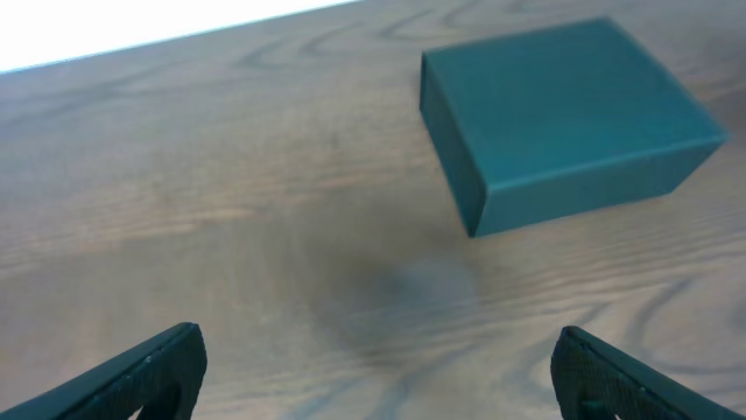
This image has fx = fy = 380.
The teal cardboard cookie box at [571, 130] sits 28.3 centimeters from the gripper's fingertips.
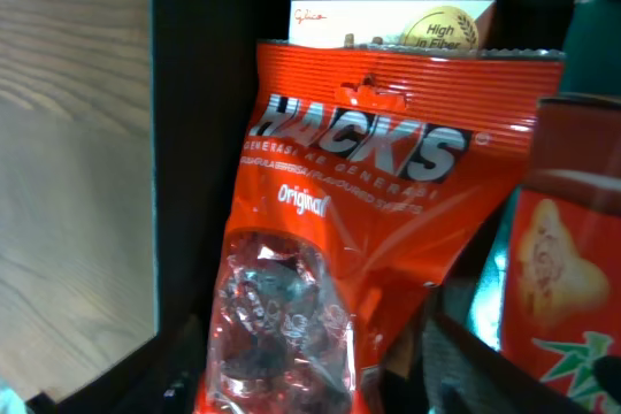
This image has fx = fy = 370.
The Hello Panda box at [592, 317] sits 6.0 centimeters from the gripper's fingertips.
